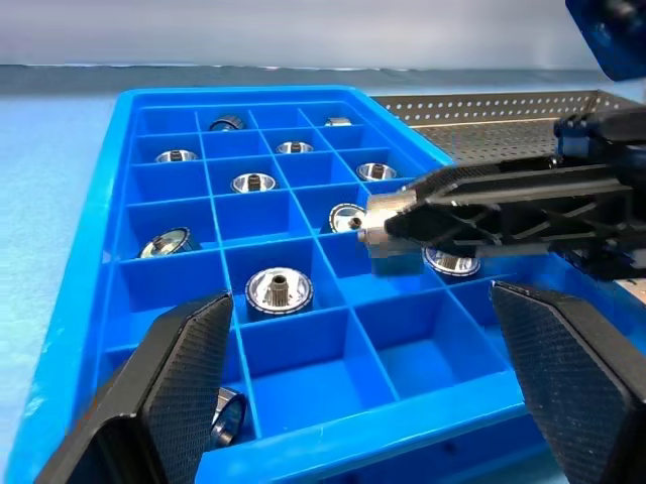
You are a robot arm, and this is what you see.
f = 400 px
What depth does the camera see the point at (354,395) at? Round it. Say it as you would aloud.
Nineteen centimetres

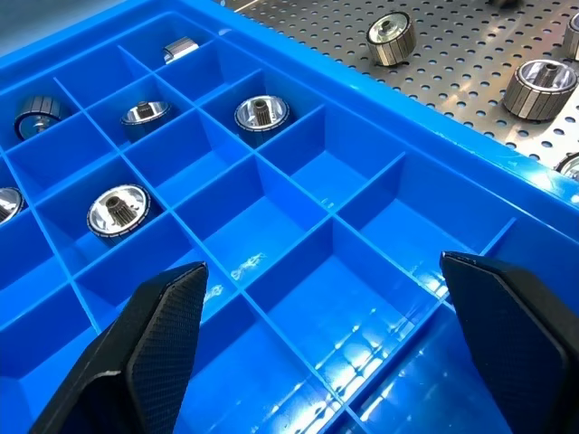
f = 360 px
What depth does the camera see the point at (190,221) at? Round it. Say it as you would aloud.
Twenty centimetres

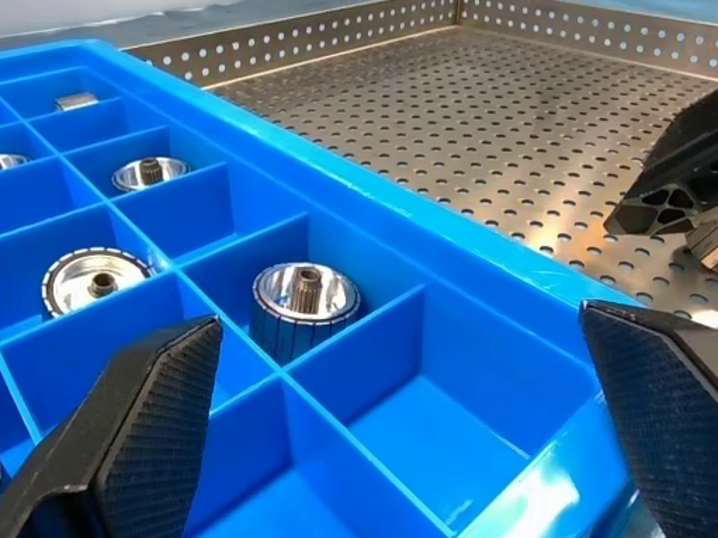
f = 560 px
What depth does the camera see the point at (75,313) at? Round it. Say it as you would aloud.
Fifteen centimetres

